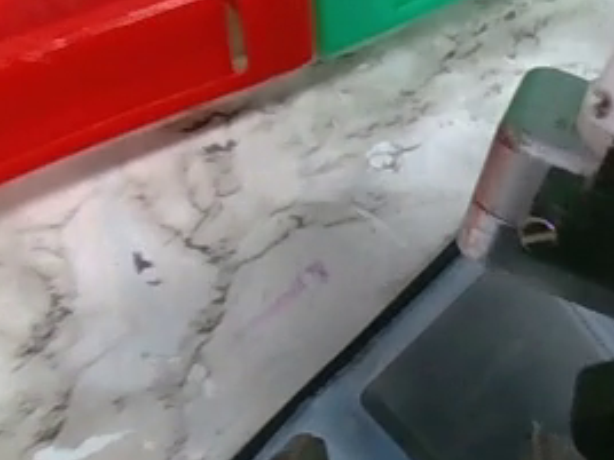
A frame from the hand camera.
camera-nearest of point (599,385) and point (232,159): Point (599,385)
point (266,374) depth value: 233 mm
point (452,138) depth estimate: 247 mm
